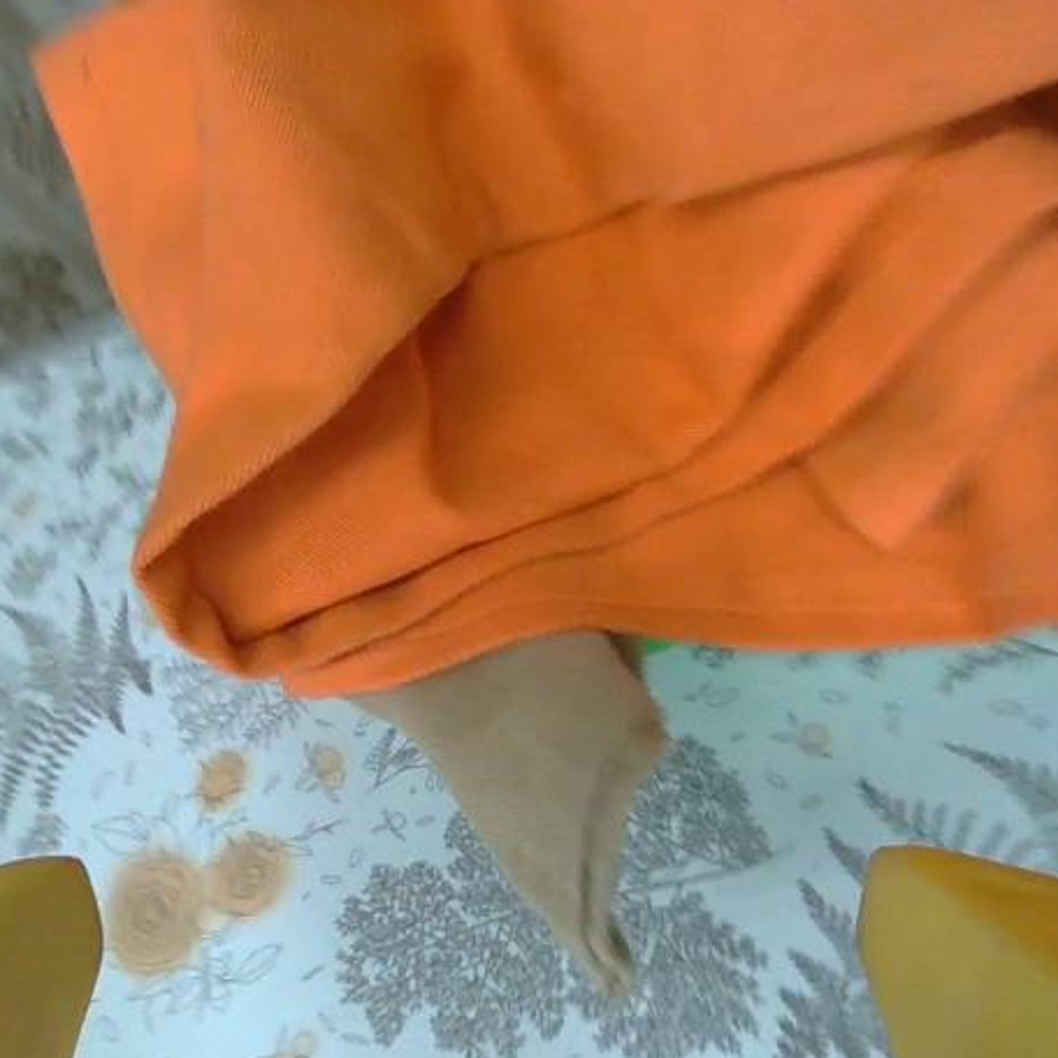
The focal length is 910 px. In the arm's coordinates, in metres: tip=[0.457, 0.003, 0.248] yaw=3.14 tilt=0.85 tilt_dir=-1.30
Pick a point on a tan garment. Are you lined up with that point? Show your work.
Tan garment: pixel (544, 750)
Where the gripper would land, going straight down: (682, 900)
Error right in the image: about -0.018 m
Error up in the image: about 0.033 m
Image right, in the arm's axes = (cos(yaw), sin(yaw)) = (cos(3.14), sin(3.14)) = (-1.000, 0.002)
Image up, in the arm's axes = (-sin(yaw), cos(yaw)) = (-0.002, -1.000)
Move = error right * image right + error up * image up = -0.018 * (-1.000, 0.002) + 0.033 * (-0.002, -1.000) = (0.018, -0.033) m
Goal = tip + move = (0.457, 0.003) + (0.018, -0.033) = (0.475, -0.030) m
Distance to move = sqrt(0.018^2 + (-0.033)^2) = 0.038 m
Lined up (within 0.02 m)? 0.038 >= 0.02, so no
